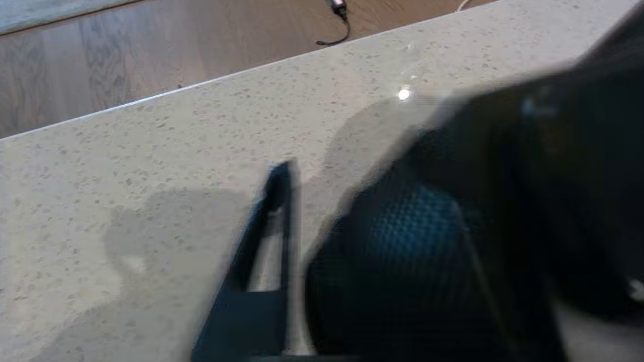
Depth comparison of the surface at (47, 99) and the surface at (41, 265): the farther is the surface at (47, 99).
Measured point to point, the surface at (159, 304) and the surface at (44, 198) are 10 centimeters apart.
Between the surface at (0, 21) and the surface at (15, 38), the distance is 8 centimeters.
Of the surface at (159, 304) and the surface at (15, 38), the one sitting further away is the surface at (15, 38).
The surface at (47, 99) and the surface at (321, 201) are 132 centimeters apart.
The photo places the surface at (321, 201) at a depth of 22 centimeters.
